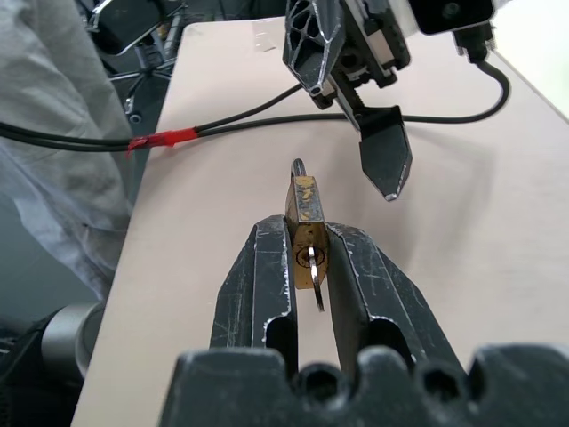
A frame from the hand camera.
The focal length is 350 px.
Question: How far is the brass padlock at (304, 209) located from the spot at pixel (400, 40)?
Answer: 14 centimetres

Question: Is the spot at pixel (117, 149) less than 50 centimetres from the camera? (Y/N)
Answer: Y

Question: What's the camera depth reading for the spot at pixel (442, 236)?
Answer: 24 centimetres

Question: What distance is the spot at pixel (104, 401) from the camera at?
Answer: 18 centimetres

